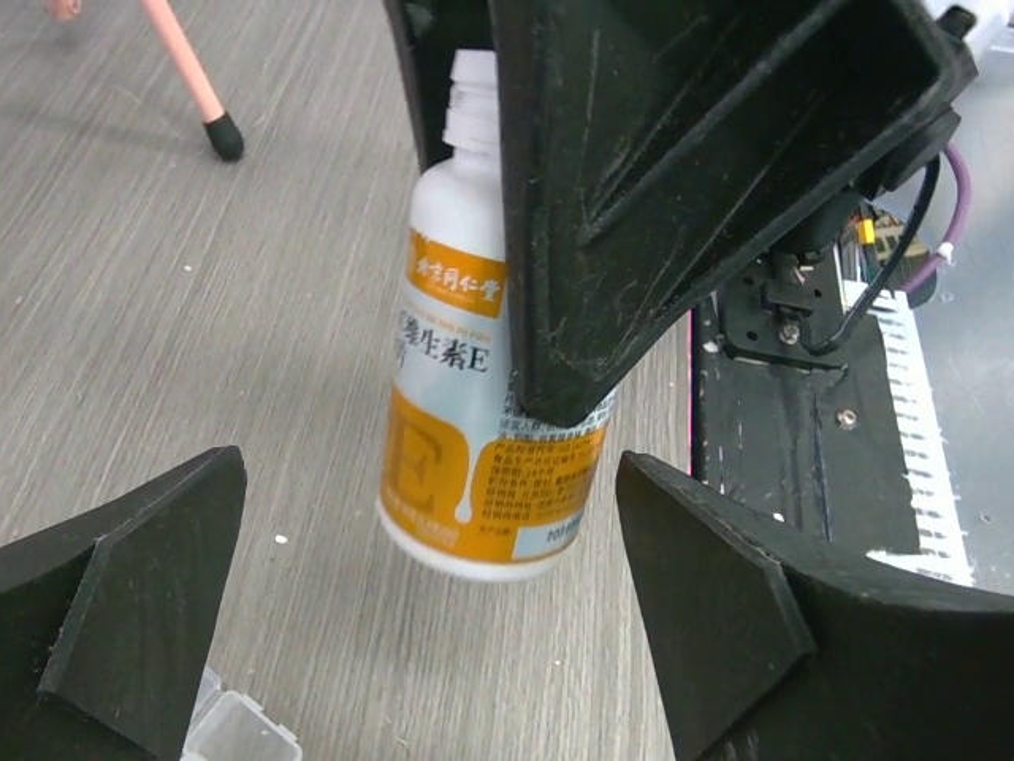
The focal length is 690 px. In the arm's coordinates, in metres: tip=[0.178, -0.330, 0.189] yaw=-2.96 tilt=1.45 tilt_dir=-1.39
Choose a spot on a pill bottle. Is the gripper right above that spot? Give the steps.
Pill bottle: pixel (485, 471)
Spot straight below the gripper: (427, 466)
Error right in the picture ≈ 0.012 m
Error up in the picture ≈ -0.006 m
Picture right, in the arm's axes = (cos(yaw), sin(yaw)) = (cos(-2.96), sin(-2.96)) = (-0.984, -0.181)
Picture up, in the arm's axes = (-sin(yaw), cos(yaw)) = (0.181, -0.984)
Move = error right * picture right + error up * picture up = 0.012 * (-0.984, -0.181) + (-0.006) * (0.181, -0.984) = (-0.013, 0.004) m
Target = tip + move = (0.178, -0.330) + (-0.013, 0.004) = (0.165, -0.326) m
Distance to move = sqrt((-0.013)^2 + 0.004^2) = 0.014 m
Lined up (within 0.02 m)? 0.014 < 0.02, so yes
